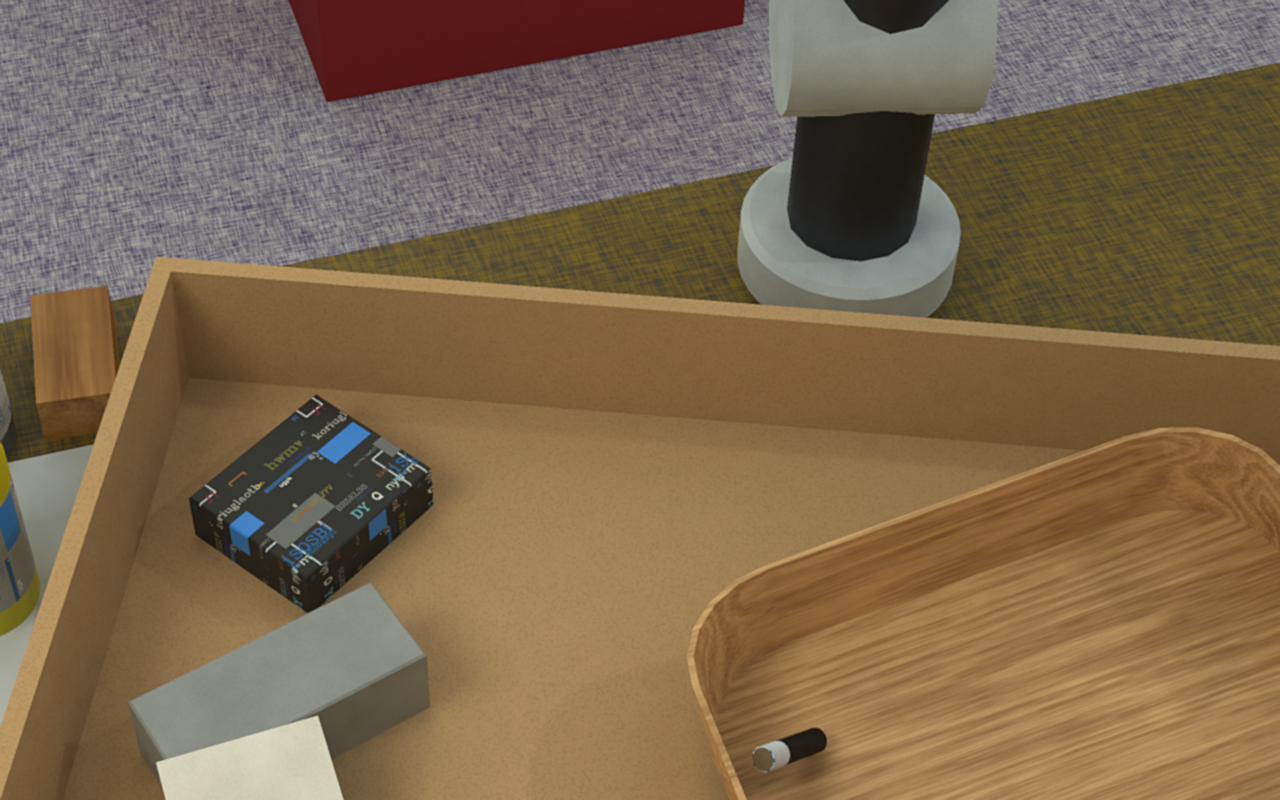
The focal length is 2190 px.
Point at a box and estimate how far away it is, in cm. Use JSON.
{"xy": [312, 503], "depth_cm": 97.7}
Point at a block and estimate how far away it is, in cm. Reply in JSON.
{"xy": [73, 359], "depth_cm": 103.8}
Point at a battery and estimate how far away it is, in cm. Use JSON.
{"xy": [789, 749], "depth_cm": 87.8}
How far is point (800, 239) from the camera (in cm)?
109.7
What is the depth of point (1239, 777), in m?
0.857
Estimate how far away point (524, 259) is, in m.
1.131
